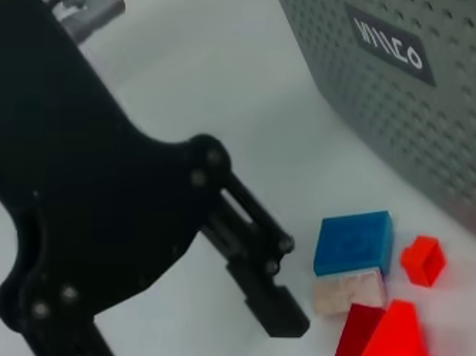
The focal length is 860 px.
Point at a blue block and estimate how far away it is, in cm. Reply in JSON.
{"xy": [355, 242], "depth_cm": 39.1}
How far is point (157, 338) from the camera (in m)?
0.416
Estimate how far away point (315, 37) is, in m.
0.410
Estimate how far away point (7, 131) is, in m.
0.237
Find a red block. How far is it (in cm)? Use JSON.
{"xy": [422, 261], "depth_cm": 35.9}
